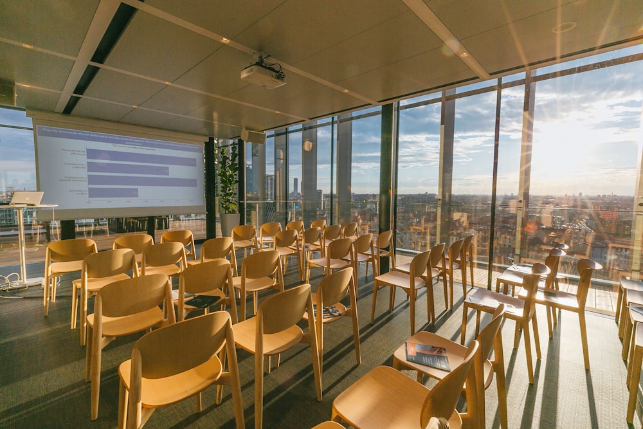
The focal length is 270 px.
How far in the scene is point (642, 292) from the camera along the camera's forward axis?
247 centimetres

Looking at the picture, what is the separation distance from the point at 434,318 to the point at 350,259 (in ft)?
3.95

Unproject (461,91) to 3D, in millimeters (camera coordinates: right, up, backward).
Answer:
(2237, 1955, -4281)

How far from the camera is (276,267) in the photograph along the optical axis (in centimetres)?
271

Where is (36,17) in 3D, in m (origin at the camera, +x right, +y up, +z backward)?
(-2.35, 1.62, -2.21)

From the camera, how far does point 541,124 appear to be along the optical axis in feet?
12.0

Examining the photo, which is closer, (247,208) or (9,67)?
(9,67)

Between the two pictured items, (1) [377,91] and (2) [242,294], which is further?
(1) [377,91]

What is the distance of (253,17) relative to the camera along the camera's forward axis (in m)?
2.21

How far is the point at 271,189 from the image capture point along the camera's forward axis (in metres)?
7.56

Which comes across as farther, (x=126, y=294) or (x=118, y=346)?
(x=118, y=346)

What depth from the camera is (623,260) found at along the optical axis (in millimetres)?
3213

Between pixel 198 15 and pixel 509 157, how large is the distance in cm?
414

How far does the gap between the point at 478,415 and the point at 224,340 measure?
1.23 metres

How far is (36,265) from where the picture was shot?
17.0ft

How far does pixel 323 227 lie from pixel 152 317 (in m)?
3.63

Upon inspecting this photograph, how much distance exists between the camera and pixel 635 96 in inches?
123

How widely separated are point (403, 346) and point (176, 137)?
6.83m

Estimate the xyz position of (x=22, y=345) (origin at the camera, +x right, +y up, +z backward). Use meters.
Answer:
(-2.80, -1.23, -2.52)

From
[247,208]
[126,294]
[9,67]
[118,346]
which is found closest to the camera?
[126,294]

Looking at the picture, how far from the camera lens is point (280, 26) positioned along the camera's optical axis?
2.34m

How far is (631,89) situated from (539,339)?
3090 millimetres

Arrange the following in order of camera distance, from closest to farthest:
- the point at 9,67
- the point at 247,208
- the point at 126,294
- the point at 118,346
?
1. the point at 126,294
2. the point at 118,346
3. the point at 9,67
4. the point at 247,208
